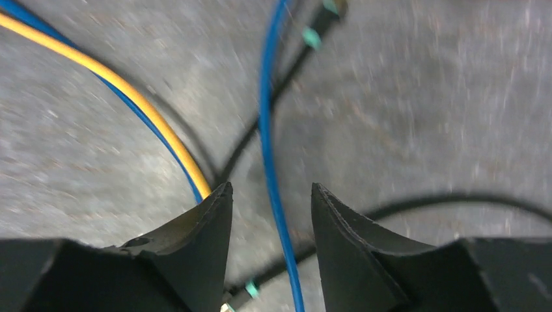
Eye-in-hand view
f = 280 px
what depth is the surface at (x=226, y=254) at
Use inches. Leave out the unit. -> 4.8
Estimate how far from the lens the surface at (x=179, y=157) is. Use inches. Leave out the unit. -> 6.6
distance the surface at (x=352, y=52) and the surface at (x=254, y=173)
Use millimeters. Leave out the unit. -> 93
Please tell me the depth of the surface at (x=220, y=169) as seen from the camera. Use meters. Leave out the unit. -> 0.178
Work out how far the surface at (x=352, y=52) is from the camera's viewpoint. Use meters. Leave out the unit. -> 0.164
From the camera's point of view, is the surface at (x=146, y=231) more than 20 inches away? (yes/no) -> no
